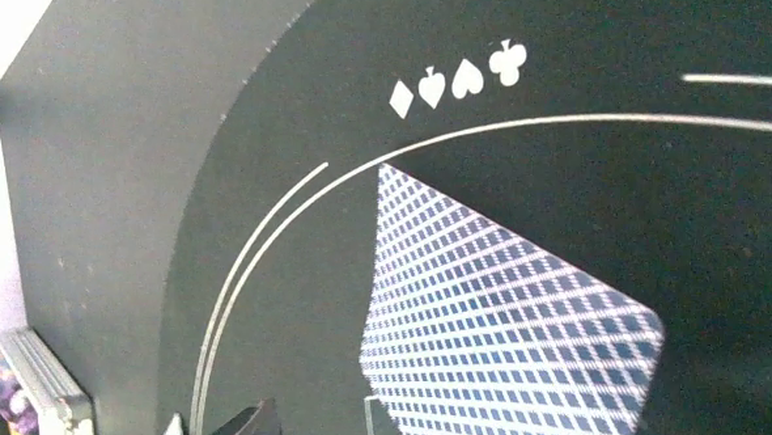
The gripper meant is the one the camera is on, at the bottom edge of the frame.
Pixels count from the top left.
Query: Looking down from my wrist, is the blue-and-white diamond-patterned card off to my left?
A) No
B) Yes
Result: A) No
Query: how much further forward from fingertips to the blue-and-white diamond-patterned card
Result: 8 millimeters.
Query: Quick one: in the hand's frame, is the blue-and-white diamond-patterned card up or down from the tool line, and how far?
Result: 10 millimeters up.
